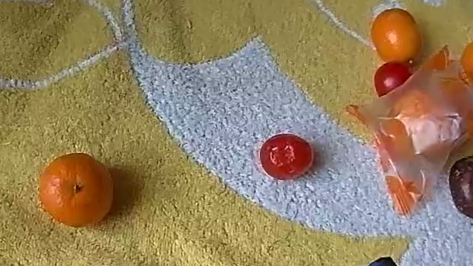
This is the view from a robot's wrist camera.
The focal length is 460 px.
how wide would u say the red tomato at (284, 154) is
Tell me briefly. Best guess: 3.1 cm.
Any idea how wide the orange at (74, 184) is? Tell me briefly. Just about 4.0 cm.
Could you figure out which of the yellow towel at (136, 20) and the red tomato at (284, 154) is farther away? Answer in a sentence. The yellow towel lies farther out.
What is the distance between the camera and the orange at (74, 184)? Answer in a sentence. That's 23.0 cm.
